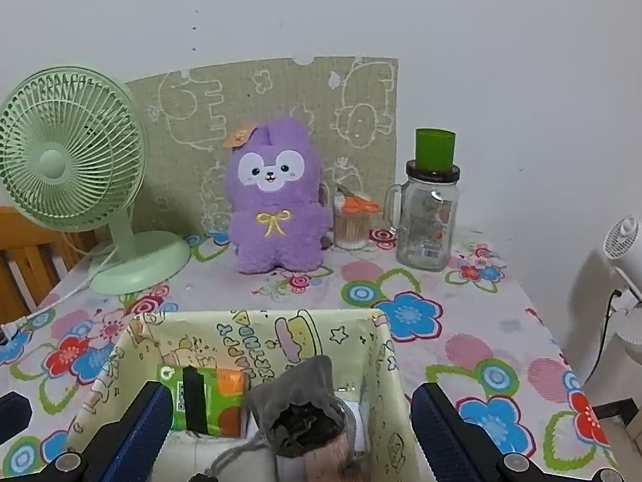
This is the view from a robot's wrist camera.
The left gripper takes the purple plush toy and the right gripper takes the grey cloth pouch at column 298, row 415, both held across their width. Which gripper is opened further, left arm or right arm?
left arm
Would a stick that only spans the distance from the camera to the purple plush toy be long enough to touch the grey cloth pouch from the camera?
yes
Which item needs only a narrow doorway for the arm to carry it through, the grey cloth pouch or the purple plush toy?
the grey cloth pouch
